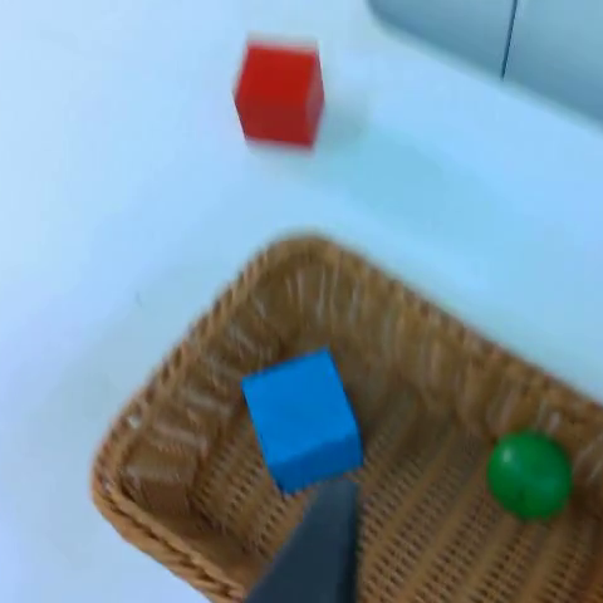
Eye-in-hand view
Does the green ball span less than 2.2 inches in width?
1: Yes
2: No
1
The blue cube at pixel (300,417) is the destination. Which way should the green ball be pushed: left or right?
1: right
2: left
2
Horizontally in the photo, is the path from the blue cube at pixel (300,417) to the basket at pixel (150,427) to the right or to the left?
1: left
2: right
1
